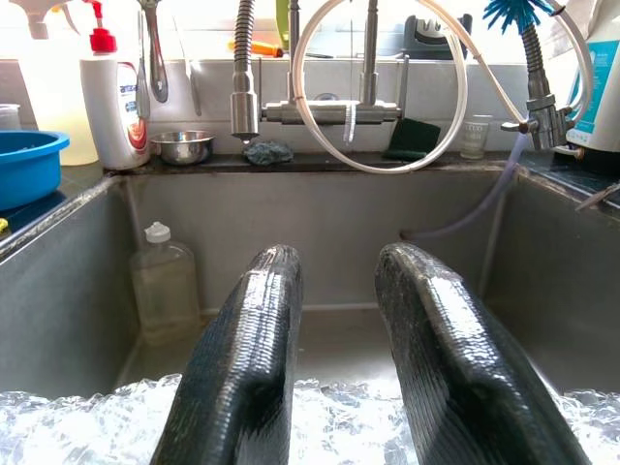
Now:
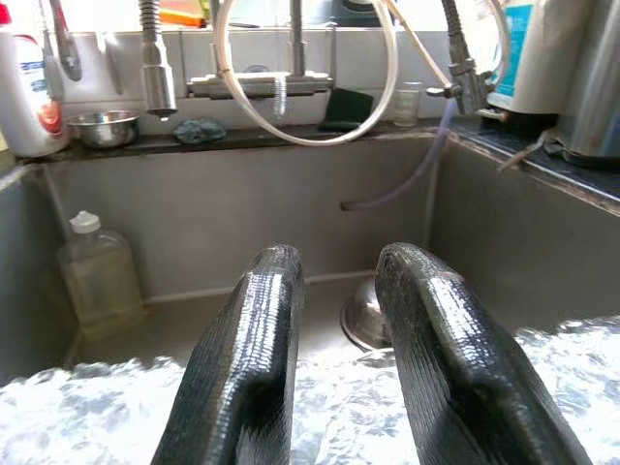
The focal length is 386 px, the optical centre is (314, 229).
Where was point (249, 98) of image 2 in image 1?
[319, 124]
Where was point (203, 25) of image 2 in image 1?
[280, 55]
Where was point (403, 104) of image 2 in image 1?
[471, 136]
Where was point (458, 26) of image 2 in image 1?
[540, 62]
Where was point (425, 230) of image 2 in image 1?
[486, 265]
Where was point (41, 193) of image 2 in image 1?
[122, 203]
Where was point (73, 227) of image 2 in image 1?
[146, 236]
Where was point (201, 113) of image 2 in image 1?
[272, 137]
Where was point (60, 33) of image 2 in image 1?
[154, 60]
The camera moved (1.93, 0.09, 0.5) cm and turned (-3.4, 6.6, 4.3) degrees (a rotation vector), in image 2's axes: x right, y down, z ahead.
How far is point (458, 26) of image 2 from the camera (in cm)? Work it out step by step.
In image 1: (540, 62)
Lens distortion: small
With the camera's turn undone = (540, 62) rotated by (3.4, -6.6, -4.3) degrees = (476, 30)
Shift in x = 476 − 458 = 18 px
Pixels from centre = 476 − 314 = 162 px
Depth = (focal length × move right − pixels from centre × move ahead) / shift = (386 × 1.93 − 162 × 0.5) / 18 = (744.98 − 81) / 18 = 663.98 / 18 = 36.9 cm
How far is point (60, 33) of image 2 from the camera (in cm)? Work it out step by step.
In image 1: (154, 60)
Lens distortion: small
With the camera's turn undone = (154, 60) rotated by (3.4, -6.6, -4.3) degrees = (79, 36)
Shift in x = 79 − 60 = 19 px
Pixels from centre = 79 − 314 = -235 px
Depth = (focal length × move right − pixels from centre × move ahead) / shift = (386 × 1.93 − (-235) × 0.5) / 19 = (744.98 − (-117.5)) / 19 = 862.48 / 19 = 45.4 cm
